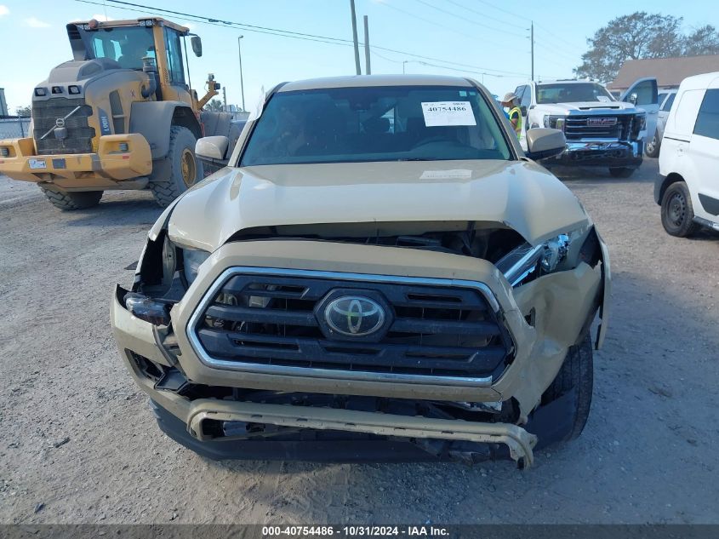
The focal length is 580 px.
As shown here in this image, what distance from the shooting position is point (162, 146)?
30.6 feet

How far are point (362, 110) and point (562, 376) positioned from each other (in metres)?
2.16

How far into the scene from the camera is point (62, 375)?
12.3 ft

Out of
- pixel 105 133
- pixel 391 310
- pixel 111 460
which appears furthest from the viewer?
pixel 105 133

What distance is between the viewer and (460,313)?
79.4 inches

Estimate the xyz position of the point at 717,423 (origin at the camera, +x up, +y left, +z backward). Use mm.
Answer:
(-811, -1885, -3027)

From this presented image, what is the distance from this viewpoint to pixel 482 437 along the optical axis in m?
1.99

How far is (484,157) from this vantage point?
11.0ft

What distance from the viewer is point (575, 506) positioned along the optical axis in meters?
2.46

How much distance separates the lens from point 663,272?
5.71 metres

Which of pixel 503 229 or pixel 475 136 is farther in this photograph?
pixel 475 136

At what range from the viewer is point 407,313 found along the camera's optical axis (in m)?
2.02

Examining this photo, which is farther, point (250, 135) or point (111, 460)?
point (250, 135)

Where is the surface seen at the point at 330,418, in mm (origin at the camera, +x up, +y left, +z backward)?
(-533, 104, -2059)

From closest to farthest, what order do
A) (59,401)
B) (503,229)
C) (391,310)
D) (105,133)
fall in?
(391,310), (503,229), (59,401), (105,133)

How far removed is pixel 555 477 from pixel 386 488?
783mm

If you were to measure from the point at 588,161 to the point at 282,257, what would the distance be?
1099 centimetres

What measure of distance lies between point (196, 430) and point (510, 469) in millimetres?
1495

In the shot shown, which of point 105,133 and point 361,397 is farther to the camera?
point 105,133

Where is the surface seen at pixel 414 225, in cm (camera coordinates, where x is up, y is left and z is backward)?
(17, -21, -223)

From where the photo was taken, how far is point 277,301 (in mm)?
2100

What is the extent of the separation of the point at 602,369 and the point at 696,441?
0.79 metres

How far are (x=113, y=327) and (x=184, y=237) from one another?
19.4 inches
